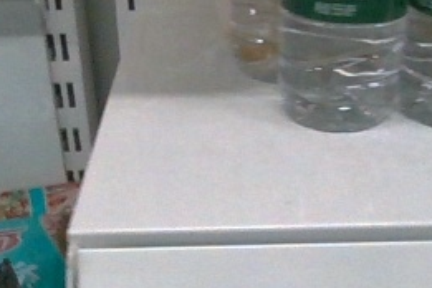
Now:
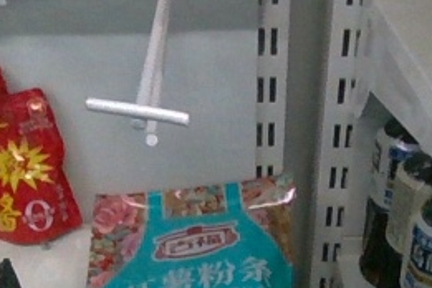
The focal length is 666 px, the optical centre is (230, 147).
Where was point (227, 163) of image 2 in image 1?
[35, 168]
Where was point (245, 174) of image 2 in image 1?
[54, 179]
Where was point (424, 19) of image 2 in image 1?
[170, 24]
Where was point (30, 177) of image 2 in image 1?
out of view
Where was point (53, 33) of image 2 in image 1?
out of view
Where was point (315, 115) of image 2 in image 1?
hidden
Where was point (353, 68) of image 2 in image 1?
hidden
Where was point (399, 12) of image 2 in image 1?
[152, 17]
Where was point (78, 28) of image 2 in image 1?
out of view
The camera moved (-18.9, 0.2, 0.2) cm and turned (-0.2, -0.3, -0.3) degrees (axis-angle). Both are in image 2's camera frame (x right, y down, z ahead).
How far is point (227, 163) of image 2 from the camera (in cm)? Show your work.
In image 1: (35, 168)
Lens distortion: small
With the camera's turn undone = (35, 168) rotated by (0.2, 0.3, 0.3) degrees = (39, 165)
Disparity in x = 39 - 227 = -188 px
Pixels from centre = 39 - 230 = -191 px
Depth = (focal length * move right - pixels from centre * move ahead) / disparity = (666 * (-18.9) - (-191) * 0.2) / (-188) = (-12587.4 - (-38.2)) / (-188) = -12549.2 / (-188) = 66.8 cm
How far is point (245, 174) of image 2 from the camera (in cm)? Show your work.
In image 1: (54, 179)
Lens distortion: small
With the camera's turn undone = (54, 179) rotated by (0.2, 0.3, 0.3) degrees = (58, 176)
Disparity in x = 58 - 245 = -187 px
Pixels from centre = 58 - 230 = -172 px
Depth = (focal length * move right - pixels from centre * move ahead) / disparity = (666 * (-18.9) - (-172) * 0.2) / (-187) = (-12587.4 - (-34.4)) / (-187) = -12553 / (-187) = 67.1 cm
